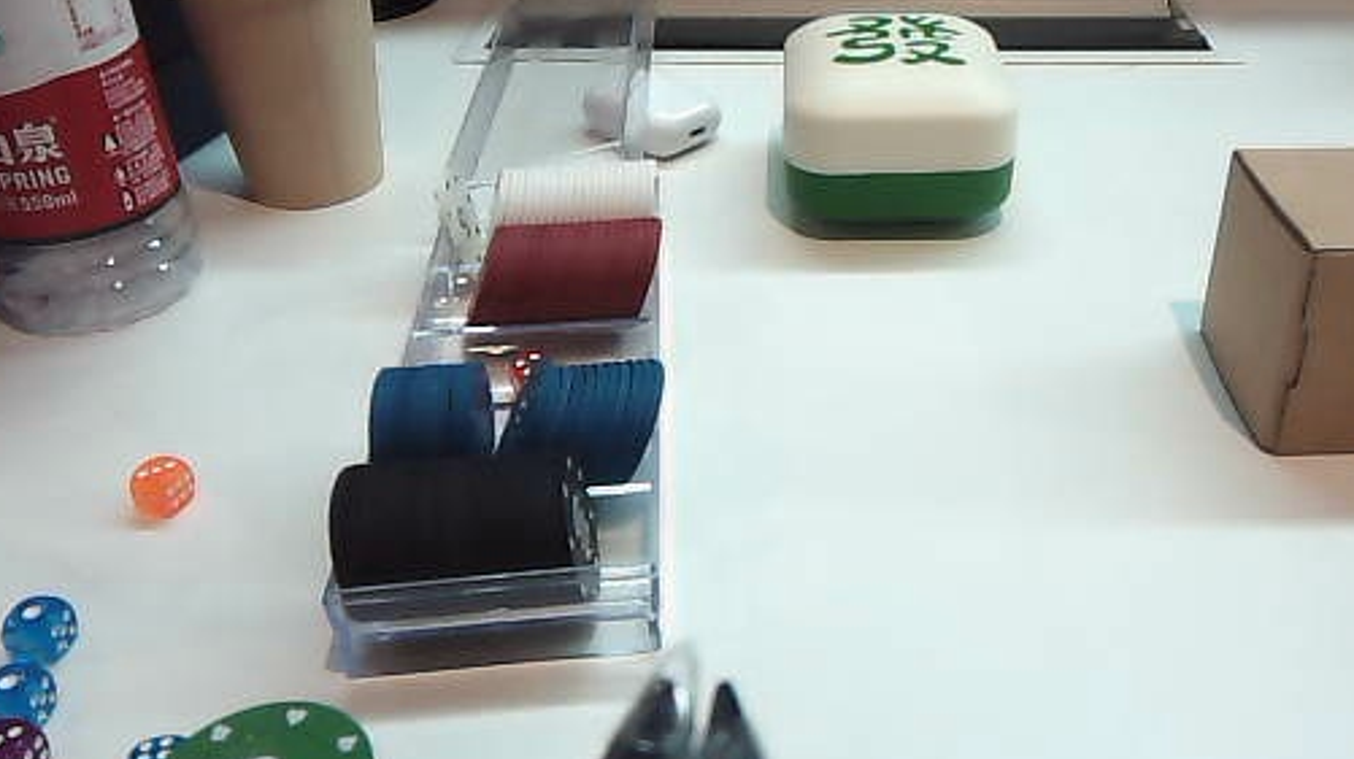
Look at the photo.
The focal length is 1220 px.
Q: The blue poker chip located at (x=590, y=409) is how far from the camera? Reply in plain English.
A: The z-distance from the camera to the blue poker chip located at (x=590, y=409) is 31 cm.
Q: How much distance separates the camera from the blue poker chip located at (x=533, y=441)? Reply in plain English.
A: Along the camera's viewing axis, the blue poker chip located at (x=533, y=441) is 30 cm out.
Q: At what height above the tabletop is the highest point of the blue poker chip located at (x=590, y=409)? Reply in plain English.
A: Measured up from the tabletop, the highest point of the blue poker chip located at (x=590, y=409) is at 4 cm.
